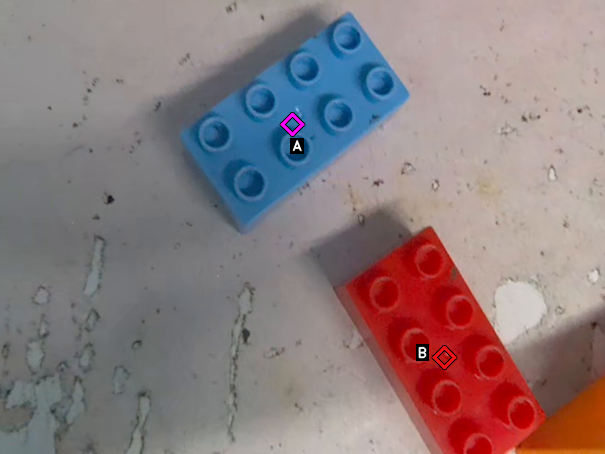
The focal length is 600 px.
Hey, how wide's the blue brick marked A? 3.2 centimetres
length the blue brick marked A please 6.4 centimetres
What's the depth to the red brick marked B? 17.4 centimetres
